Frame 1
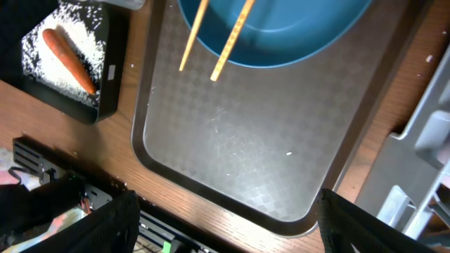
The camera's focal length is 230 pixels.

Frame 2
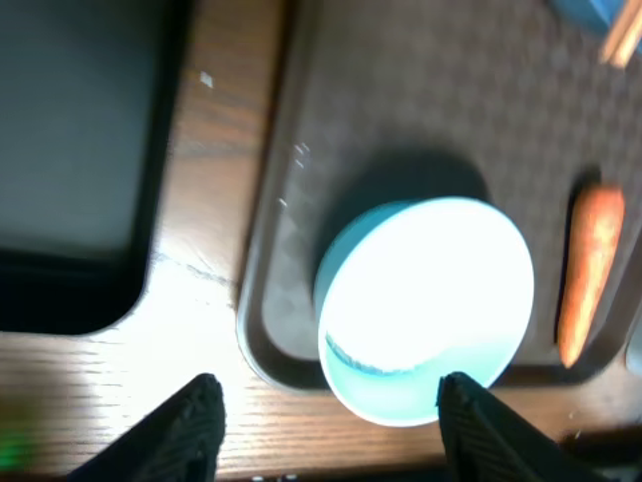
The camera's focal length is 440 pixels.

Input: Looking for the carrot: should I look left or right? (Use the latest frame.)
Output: right
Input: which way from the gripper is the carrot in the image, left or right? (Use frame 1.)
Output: left
